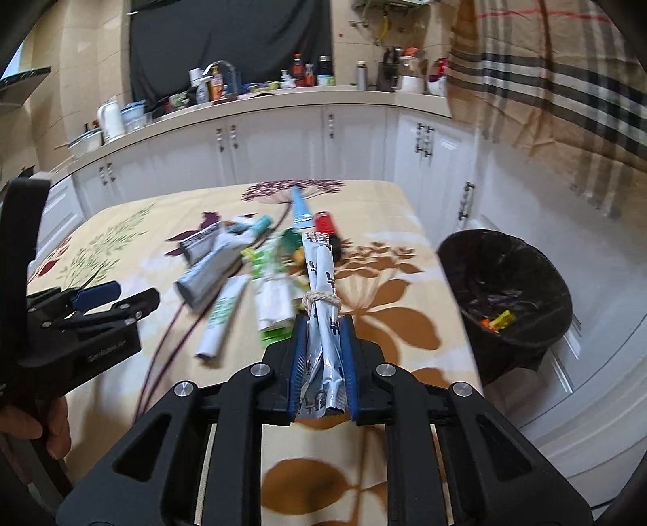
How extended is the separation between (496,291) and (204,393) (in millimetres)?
544

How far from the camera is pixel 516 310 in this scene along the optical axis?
36.5cm

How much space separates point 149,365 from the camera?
15.5 cm

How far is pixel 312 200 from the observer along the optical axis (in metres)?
0.365

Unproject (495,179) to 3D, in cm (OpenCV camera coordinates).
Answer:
(42.0, -19.9, 48.4)

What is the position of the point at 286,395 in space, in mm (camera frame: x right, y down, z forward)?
(-12, 42, 69)

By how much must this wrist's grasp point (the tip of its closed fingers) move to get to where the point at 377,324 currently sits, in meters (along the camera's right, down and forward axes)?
(0.040, 0.013, 0.057)

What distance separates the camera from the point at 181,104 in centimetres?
125.6

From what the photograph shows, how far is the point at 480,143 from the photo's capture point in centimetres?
50.9

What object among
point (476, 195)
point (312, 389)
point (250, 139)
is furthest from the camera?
point (250, 139)

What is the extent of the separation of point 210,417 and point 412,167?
1083 mm

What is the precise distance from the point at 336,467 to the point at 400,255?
20.3cm

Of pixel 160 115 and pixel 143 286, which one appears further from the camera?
pixel 160 115

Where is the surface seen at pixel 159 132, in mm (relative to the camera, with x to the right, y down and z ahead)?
(-800, -617, 891)

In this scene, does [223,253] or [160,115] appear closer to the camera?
[223,253]

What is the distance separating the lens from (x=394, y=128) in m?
1.035

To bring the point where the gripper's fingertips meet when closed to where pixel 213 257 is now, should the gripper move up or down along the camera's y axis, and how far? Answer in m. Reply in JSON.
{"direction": "up", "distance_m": 0.039}

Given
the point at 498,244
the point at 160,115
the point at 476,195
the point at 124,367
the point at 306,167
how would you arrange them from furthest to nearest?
the point at 160,115 → the point at 306,167 → the point at 476,195 → the point at 498,244 → the point at 124,367

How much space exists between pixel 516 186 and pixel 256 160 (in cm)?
104.7

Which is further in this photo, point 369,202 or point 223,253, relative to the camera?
point 369,202

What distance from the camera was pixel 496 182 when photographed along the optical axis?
0.485 m

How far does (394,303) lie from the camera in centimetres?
20.2

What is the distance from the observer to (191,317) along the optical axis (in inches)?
7.80

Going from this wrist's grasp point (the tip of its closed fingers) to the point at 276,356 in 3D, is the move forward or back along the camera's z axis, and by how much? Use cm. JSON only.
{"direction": "back", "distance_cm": 4.2}

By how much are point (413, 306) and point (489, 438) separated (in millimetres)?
155

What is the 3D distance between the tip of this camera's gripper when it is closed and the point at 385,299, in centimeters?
9.2

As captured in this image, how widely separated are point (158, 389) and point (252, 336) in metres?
0.091
